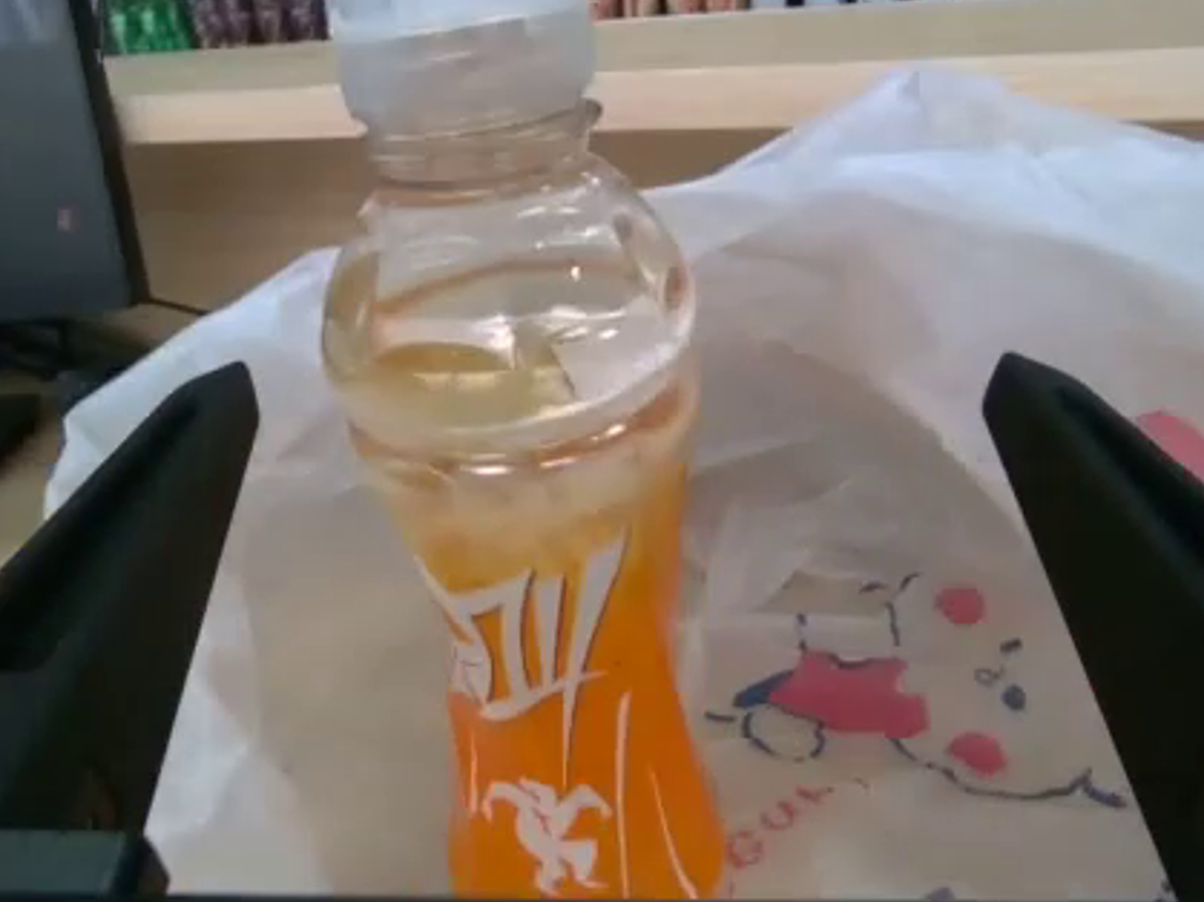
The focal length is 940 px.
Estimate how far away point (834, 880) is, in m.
0.246
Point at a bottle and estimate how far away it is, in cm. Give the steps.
Pixel: (510, 285)
Opposite edges: (346, 415), (696, 395)
Size in pixels = √((696 - 346)² + (415 - 395)²) = 351 px
Physical size ≈ 6.0 cm
Depth = focal length × physical size / size in pixels = 940 × 6.0 / 351 = 16.1 cm
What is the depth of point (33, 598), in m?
0.082
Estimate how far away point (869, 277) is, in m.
0.234
